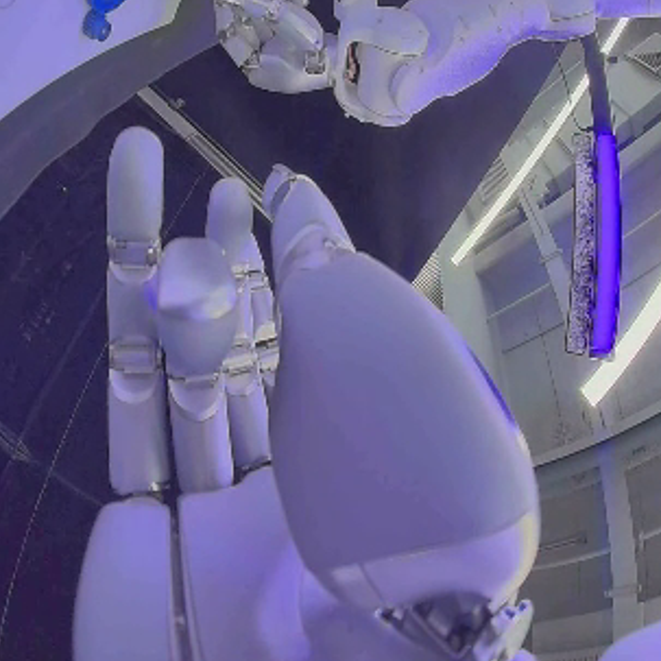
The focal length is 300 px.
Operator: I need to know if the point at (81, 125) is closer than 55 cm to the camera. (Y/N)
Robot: Y
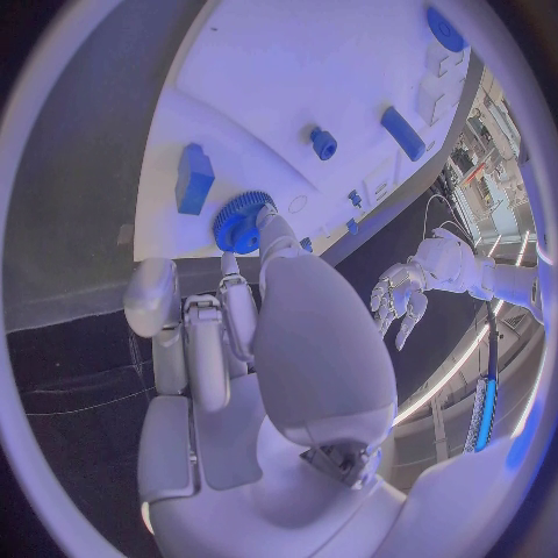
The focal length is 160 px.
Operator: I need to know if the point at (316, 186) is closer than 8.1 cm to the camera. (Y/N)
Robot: N
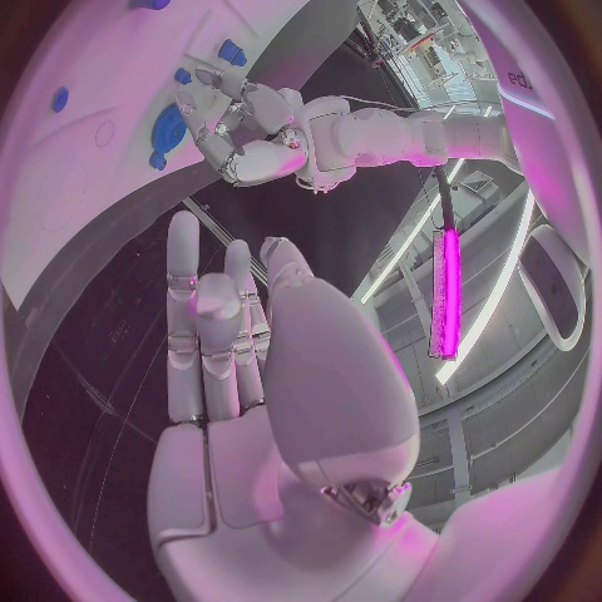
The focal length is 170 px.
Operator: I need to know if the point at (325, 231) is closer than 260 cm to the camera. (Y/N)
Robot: Y
